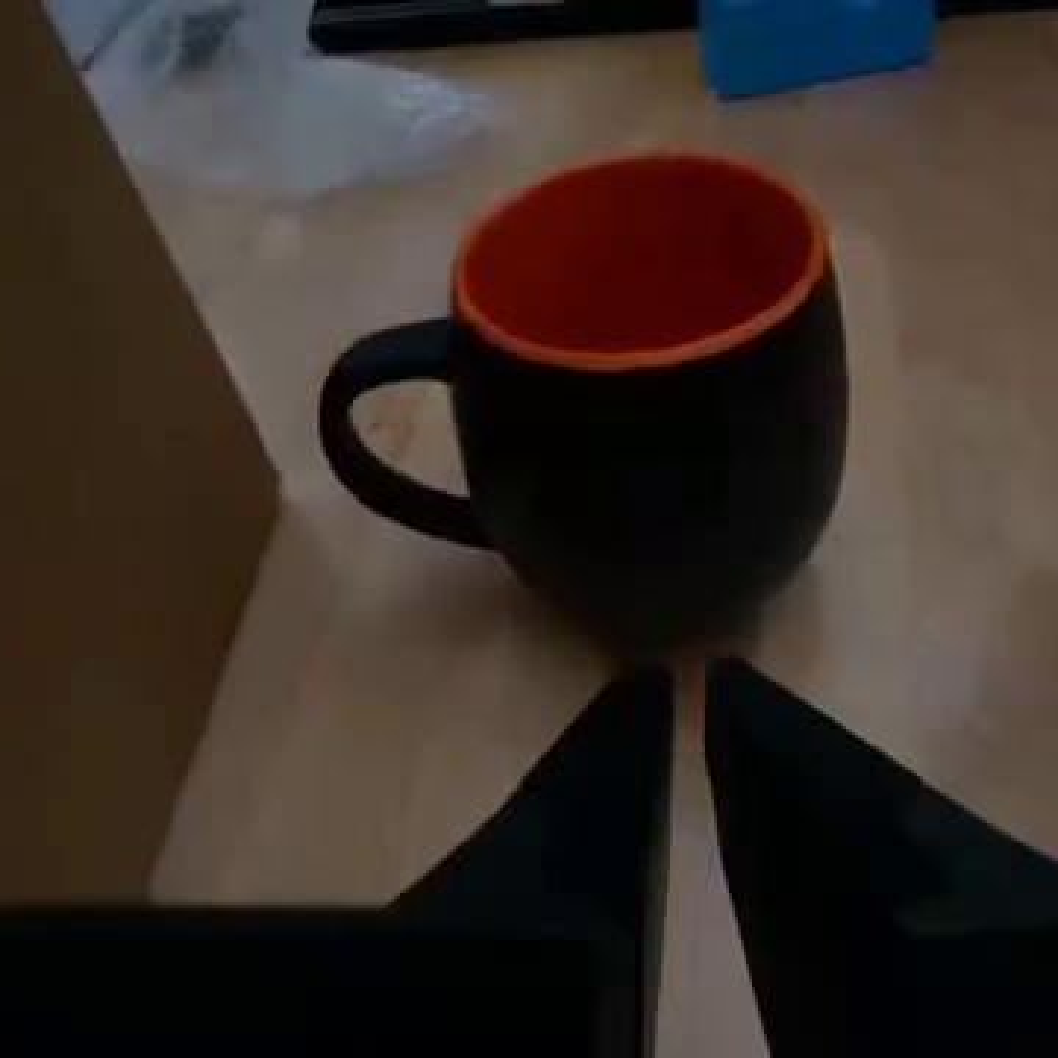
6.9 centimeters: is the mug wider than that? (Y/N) Y
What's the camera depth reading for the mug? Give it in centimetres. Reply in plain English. The mug sits about 19.2 centimeters away.
